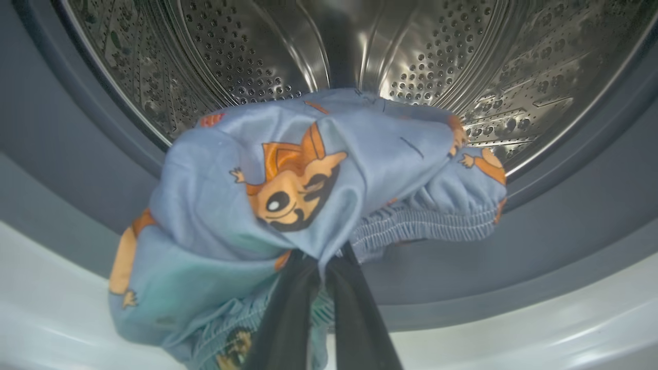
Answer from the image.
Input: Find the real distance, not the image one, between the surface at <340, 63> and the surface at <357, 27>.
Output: Around 0.052 m
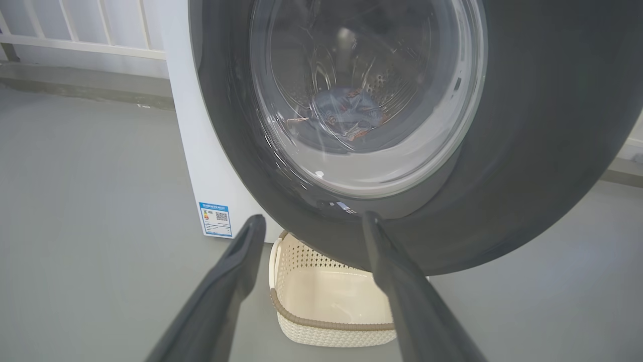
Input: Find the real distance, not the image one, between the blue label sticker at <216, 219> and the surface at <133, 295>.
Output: Around 0.213 m
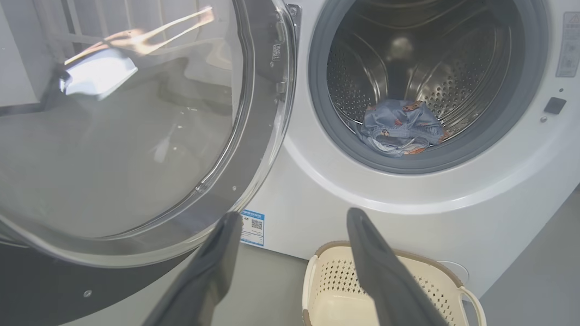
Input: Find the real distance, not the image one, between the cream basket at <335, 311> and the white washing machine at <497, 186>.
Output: Around 0.382 m
